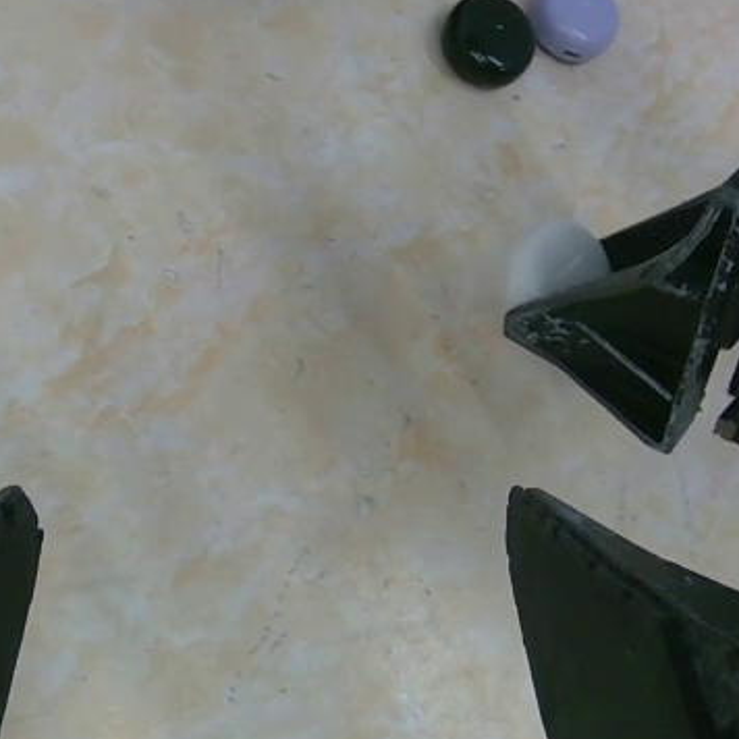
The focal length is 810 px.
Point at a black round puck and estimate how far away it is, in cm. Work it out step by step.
Pixel: (486, 36)
Opposite edges: (443, 40), (534, 40)
Span in pixels = 534 − 443 = 91 px
Physical span ≈ 4.8 cm
Depth = focal length × physical span / span in pixels = 810 × 4.8 / 91 = 42.7 cm
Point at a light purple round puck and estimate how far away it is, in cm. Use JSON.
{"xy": [573, 15], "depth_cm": 42.0}
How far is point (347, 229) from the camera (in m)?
0.377
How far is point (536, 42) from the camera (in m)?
0.434
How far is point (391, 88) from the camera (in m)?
0.401
